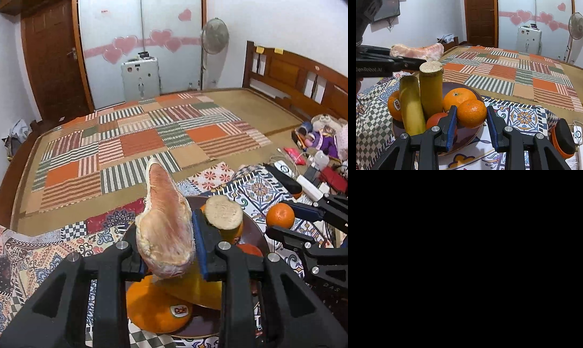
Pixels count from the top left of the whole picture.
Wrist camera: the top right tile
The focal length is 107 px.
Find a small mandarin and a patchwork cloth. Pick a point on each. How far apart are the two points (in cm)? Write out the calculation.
Small mandarin: pixel (472, 112), depth ≈ 10.2 cm
Patchwork cloth: pixel (523, 117), depth ≈ 19.1 cm
Offset in the image plane ≈ 11.5 cm
Depth offset = 19.1 - 10.2 = 8.9 cm
Total distance = √(offset in the image plane² + depth offset²) = √(11.5² + 8.9²) = 14.5 cm
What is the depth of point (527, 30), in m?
1.249
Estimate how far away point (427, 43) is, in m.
1.622
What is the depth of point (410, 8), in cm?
106.7
